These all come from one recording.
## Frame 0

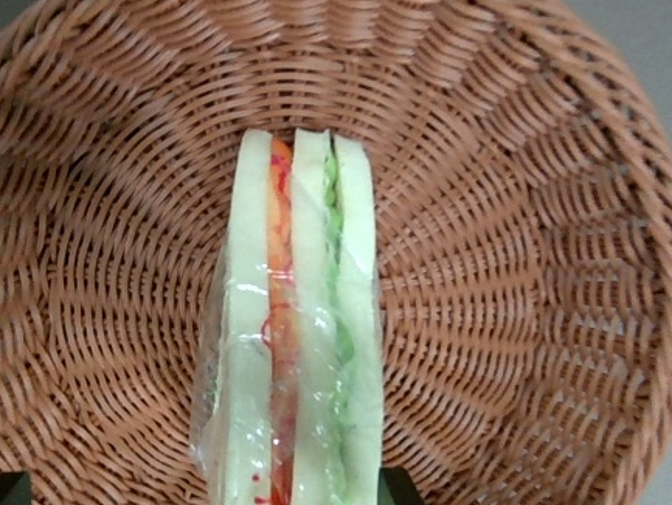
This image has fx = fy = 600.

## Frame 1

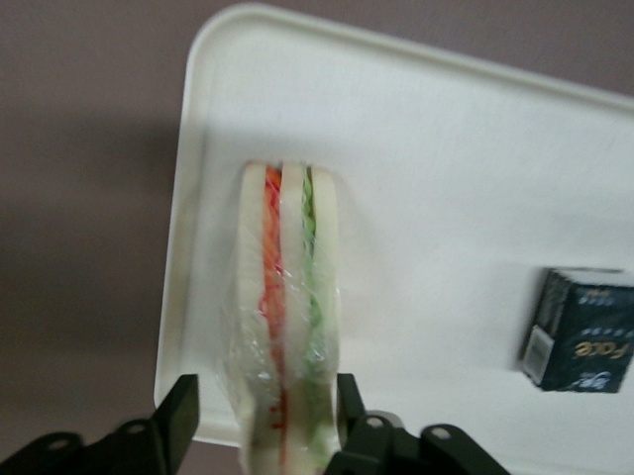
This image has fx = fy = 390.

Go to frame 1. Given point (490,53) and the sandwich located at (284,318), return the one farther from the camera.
Point (490,53)
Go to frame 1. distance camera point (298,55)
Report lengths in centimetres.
19.6 cm
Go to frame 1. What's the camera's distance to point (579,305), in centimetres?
21.7 cm
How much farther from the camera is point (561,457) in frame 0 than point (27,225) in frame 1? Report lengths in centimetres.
3.4 cm
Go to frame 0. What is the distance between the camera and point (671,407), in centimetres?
23.4 cm
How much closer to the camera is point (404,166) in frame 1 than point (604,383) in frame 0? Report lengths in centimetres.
3.5 cm
